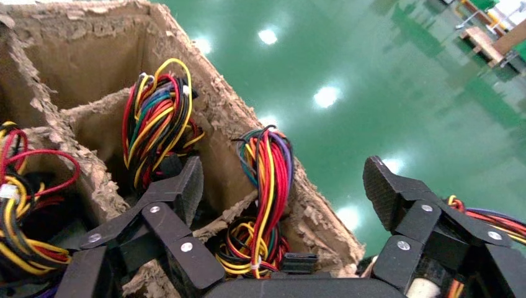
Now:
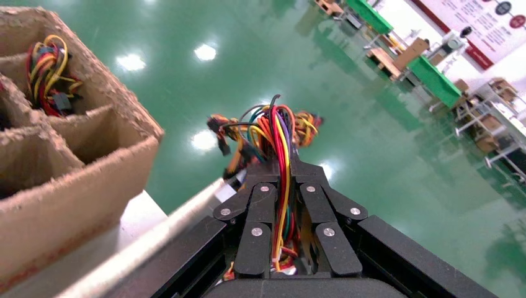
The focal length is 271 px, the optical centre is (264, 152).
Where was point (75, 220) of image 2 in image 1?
out of view
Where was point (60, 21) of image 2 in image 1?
[173, 22]
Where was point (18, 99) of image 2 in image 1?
[105, 199]
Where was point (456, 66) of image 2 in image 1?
out of view
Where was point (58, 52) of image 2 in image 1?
[179, 95]
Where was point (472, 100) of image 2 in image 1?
out of view
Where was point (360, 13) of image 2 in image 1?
out of view
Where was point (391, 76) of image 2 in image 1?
[491, 61]
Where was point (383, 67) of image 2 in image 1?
[480, 51]
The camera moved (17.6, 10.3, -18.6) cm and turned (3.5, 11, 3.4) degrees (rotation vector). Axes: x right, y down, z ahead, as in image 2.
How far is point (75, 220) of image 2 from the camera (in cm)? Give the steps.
Match in image 1: out of view, so can't triangulate
Estimated depth ≈ 34.9 cm
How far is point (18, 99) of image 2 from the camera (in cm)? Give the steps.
Match in image 1: (105, 199)
Lens distortion: small
With the camera's turn undone = (105, 199) rotated by (-3.5, -11, -3.4) degrees = (26, 237)
Disparity in y = 237 − 99 = 138 px
Pixels from centre = 237 − 152 = 85 px
Depth = (focal length × move down − pixels from centre × move ahead) ÷ disparity = (271 × 10.3 − 85 × (-18.6)) ÷ 138 = (2791.3 − (-1581)) ÷ 138 = 4372.3 ÷ 138 = 31.7 cm
